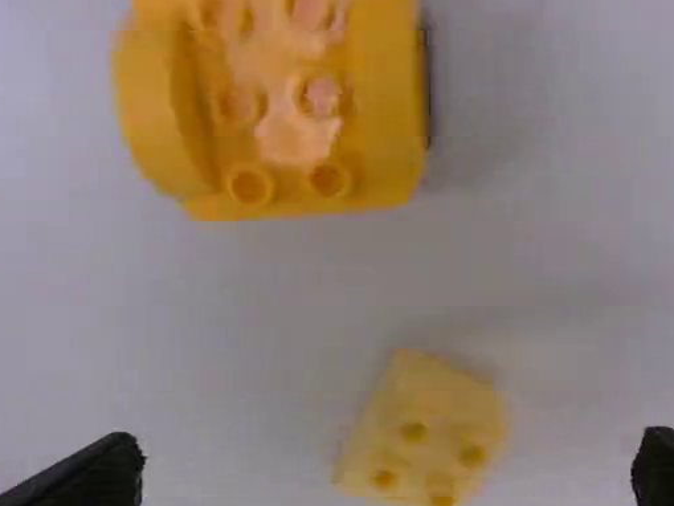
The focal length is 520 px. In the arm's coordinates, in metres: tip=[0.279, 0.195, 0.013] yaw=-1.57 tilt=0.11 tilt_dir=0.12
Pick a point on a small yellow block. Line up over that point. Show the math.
Small yellow block: pixel (423, 440)
Where the gripper would land: (394, 339)
Offset right in the image ~ 0.007 m
Offset up in the image ~ -0.020 m
Image right, in the arm's axes = (cos(yaw), sin(yaw)) = (cos(-1.57), sin(-1.57)) = (0.001, -1.000)
Image up, in the arm's axes = (-sin(yaw), cos(yaw)) = (1.000, 0.001)
Move = offset right * image right + offset up * image up = 0.007 * (0.001, -1.000) + (-0.020) * (1.000, 0.001) = (-0.020, -0.007) m
Goal = tip + move = (0.279, 0.195) + (-0.020, -0.007) = (0.259, 0.188) m
Distance to move = sqrt((-0.020)**2 + (-0.007)**2) = 0.021 m
Lined up before moving (within 0.02 m)? 0.021 >= 0.02, so no
